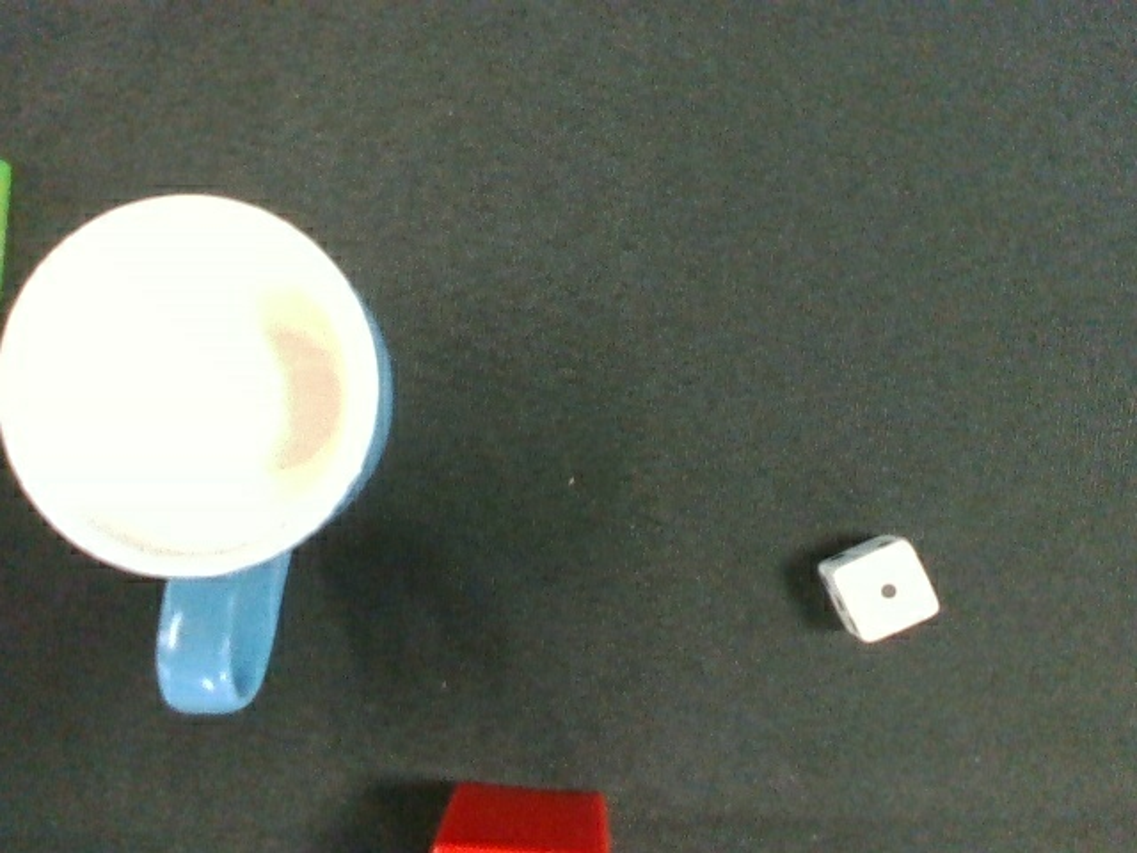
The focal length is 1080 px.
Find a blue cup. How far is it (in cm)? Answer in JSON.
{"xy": [180, 393], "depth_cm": 21.4}
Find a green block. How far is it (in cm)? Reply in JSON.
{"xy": [6, 233], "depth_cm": 23.2}
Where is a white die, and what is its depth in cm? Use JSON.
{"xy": [880, 589], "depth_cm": 21.2}
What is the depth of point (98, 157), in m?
0.23
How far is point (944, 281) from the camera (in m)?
0.23
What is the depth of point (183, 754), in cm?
22.9
